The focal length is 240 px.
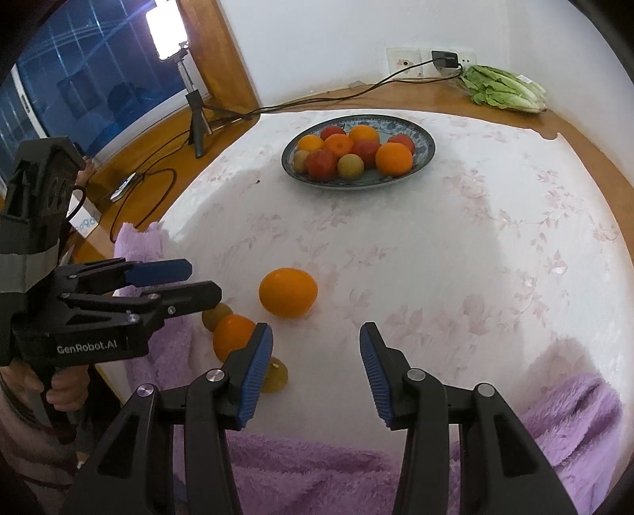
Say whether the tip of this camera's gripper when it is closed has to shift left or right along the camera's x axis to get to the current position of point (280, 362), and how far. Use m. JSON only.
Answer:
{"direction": "left", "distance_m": 0.024}

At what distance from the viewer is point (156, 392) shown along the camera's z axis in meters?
0.06

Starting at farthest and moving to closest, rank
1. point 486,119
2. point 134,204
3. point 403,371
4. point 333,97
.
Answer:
point 333,97 → point 134,204 → point 486,119 → point 403,371

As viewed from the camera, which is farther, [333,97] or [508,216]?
[333,97]

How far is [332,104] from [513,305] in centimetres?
46.9

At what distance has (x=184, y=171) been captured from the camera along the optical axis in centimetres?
39.6

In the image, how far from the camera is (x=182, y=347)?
0.15m

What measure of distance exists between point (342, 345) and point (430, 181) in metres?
0.18

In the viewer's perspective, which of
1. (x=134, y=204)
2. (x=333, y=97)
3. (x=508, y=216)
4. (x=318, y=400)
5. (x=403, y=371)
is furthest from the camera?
(x=333, y=97)

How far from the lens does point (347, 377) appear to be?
13.8cm

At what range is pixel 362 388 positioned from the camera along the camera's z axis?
0.432 feet

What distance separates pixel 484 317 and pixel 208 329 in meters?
0.20

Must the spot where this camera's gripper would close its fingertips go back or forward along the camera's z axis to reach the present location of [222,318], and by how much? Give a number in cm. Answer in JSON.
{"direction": "forward", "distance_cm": 3.1}

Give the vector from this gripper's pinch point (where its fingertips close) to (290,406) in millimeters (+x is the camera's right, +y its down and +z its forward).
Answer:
(-18, 51, 5)

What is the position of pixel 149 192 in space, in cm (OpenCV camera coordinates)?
(-35.3, -15.6, 40.3)

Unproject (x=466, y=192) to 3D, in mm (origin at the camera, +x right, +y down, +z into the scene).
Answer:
(145, -72, 197)

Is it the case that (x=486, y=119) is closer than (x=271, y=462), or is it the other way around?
(x=271, y=462)

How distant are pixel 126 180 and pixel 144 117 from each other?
20.3 cm

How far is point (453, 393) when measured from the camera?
0.215 ft

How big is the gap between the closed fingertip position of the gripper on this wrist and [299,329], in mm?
37

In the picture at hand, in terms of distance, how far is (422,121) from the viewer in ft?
0.98

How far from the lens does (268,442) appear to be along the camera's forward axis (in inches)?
3.91

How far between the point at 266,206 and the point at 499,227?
22.7 cm

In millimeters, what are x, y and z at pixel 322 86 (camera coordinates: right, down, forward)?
(11, -433, 468)

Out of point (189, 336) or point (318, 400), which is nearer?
point (318, 400)

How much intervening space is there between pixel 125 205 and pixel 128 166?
217 millimetres

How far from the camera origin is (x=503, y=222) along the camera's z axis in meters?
0.17
